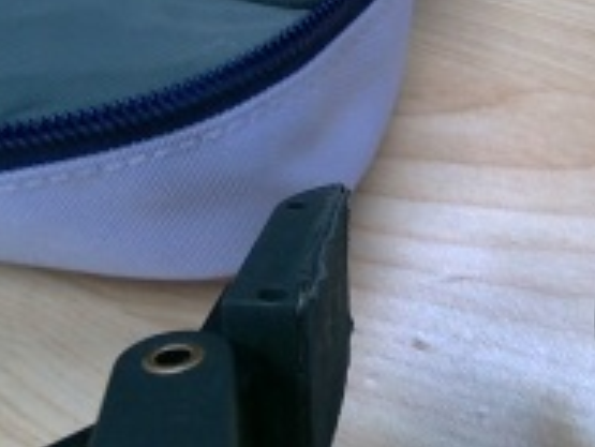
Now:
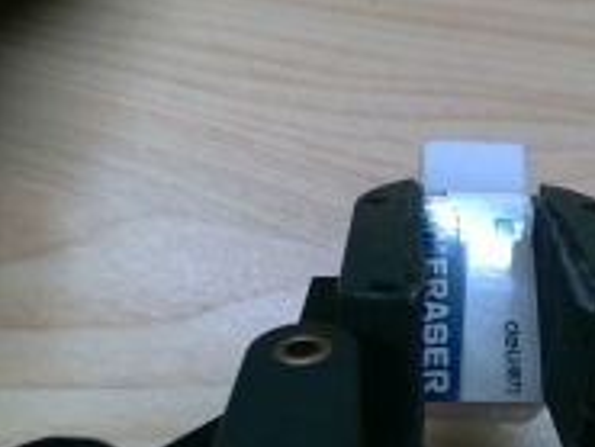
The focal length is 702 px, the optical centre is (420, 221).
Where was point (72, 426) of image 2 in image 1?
[506, 235]
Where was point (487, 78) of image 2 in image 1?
out of view
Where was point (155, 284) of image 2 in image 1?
[558, 140]
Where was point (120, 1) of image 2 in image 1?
out of view
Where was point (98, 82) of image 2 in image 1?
out of view
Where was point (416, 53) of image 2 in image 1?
out of view
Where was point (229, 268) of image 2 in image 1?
out of view
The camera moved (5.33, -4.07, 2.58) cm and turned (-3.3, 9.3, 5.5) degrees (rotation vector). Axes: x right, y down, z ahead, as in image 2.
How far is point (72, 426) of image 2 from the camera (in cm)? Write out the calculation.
In image 1: (506, 235)
Lens distortion: small
Corrected for the turn = (506, 235) rotated by (3.3, -9.3, -5.5) degrees = (391, 192)
Disparity in x = 391 − 72 = 319 px
Pixels from centre = 391 − 420 = -29 px
Depth = (focal length × move right − pixels from centre × move ahead) ÷ disparity = (702 × 5.33 − (-29) × 2.58) ÷ 319 = (3741.66 − (-74.82)) ÷ 319 = 3816.48 ÷ 319 = 12.0 cm
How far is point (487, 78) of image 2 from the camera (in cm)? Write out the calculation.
In image 1: out of view, so can't triangulate
Estimated depth ≈ 16.4 cm
